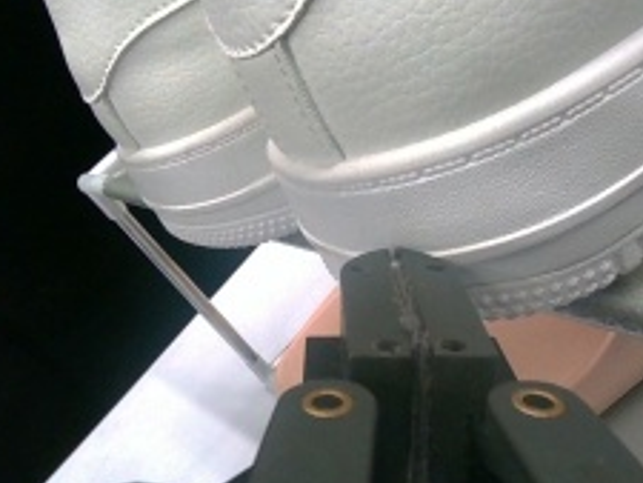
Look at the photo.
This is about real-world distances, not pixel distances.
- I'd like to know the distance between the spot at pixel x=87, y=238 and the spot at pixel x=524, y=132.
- 126.2cm
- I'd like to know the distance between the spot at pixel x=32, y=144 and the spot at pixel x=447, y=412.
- 122.2cm
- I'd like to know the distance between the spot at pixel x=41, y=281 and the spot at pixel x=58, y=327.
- 10.2cm
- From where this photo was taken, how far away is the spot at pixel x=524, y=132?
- 8.9cm
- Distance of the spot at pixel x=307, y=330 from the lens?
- 40.8cm
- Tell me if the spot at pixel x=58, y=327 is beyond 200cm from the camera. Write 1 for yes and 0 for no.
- 0
